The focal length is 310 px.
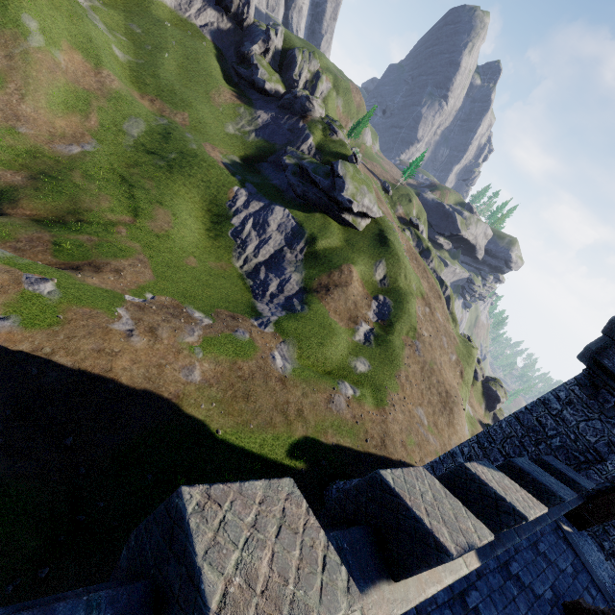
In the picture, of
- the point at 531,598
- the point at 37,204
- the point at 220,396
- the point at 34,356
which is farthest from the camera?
the point at 37,204

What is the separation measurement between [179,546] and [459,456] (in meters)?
16.3

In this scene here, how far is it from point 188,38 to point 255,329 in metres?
59.2

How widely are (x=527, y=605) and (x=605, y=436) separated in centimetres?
779

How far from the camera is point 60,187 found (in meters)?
29.9

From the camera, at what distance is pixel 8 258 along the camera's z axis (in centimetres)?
1808

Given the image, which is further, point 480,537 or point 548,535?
point 548,535

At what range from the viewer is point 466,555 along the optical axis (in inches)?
207

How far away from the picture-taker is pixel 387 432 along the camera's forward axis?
85.1ft

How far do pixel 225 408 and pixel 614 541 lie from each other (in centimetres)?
2157

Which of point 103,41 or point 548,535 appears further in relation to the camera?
point 103,41

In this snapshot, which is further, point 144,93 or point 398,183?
point 398,183

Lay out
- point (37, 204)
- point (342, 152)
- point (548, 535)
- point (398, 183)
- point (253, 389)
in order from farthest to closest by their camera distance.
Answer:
1. point (398, 183)
2. point (342, 152)
3. point (37, 204)
4. point (253, 389)
5. point (548, 535)

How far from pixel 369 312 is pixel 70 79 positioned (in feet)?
150

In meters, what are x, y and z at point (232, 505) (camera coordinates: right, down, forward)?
(-0.70, 1.84, 2.85)

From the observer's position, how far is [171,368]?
1927 cm

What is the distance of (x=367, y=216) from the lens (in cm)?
5028

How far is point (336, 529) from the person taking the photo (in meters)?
4.48

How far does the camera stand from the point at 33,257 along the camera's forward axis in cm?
2298

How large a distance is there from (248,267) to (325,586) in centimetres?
3849

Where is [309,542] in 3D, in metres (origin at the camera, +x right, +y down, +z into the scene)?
(0.02, 2.19, 2.87)

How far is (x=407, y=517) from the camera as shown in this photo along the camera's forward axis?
162 inches

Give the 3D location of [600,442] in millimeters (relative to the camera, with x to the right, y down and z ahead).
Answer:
(10906, 5032, 11461)
